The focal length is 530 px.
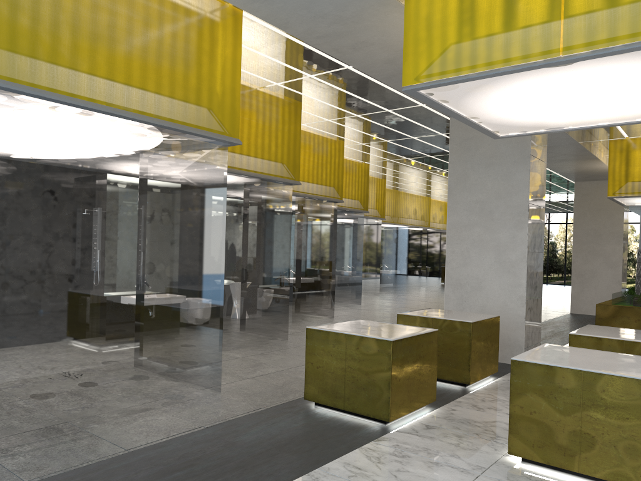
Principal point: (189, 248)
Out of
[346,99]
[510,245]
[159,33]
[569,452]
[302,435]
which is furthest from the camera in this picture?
[346,99]

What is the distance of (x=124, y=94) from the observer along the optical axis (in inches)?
264

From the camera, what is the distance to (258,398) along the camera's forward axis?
8035 mm

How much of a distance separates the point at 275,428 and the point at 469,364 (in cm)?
421

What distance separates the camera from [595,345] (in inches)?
304

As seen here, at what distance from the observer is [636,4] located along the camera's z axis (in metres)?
4.67

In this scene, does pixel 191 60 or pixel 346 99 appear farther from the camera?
pixel 346 99

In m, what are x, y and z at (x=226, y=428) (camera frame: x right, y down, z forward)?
(0.45, 2.25, 6.69)

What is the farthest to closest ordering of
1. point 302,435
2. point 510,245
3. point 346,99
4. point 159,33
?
point 346,99 > point 510,245 > point 159,33 > point 302,435

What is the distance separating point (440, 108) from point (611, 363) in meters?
3.48

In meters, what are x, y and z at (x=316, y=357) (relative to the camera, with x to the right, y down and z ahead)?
(1.78, 1.54, 7.58)

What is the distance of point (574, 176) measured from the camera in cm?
2045

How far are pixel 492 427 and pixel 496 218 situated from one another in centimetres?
591

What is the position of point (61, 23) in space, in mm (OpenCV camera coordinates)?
(-1461, -2552, 6058)

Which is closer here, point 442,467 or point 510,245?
point 442,467

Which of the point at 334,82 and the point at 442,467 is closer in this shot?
the point at 442,467

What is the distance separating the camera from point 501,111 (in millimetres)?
6957

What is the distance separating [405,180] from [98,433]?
79.9 feet

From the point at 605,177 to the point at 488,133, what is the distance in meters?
16.7

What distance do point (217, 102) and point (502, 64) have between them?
374cm

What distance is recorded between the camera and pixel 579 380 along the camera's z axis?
5.40 meters

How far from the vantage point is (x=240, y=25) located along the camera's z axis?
324 inches

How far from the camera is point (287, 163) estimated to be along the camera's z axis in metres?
12.9
